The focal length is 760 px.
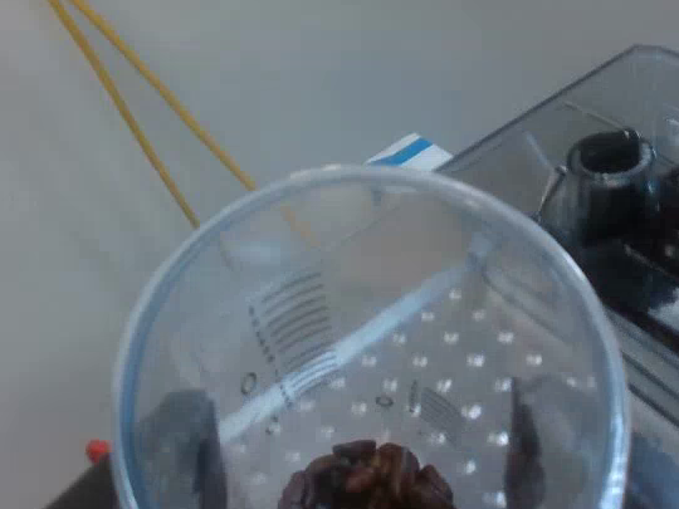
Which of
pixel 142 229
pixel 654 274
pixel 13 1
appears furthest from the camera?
pixel 142 229

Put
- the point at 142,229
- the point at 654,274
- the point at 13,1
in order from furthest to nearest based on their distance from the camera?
the point at 142,229 > the point at 13,1 > the point at 654,274

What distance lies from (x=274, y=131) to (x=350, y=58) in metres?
0.15

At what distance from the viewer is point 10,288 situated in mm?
1048

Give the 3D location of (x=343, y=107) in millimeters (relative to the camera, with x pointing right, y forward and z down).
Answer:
(6, 1118, -215)

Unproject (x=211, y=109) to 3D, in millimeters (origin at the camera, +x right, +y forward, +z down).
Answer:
(-172, 1030, -195)

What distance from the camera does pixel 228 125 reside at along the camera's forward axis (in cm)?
105.3

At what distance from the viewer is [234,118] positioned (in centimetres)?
105.3

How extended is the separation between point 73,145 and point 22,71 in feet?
0.38

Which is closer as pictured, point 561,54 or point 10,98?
point 10,98

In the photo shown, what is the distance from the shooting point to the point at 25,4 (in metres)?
0.85

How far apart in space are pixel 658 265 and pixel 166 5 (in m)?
0.78

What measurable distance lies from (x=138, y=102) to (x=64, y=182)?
0.483 feet

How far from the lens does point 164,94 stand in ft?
3.13

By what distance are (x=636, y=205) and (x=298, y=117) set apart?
82.5 cm

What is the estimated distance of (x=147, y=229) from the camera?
1099 mm

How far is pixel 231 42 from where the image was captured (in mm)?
994

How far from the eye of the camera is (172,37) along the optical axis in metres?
0.96

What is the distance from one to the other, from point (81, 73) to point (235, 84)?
0.20 meters

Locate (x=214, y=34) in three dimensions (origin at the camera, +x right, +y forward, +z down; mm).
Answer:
(-159, 979, -280)

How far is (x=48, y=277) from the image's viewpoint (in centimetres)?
106.5

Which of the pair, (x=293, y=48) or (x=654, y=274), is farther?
(x=293, y=48)
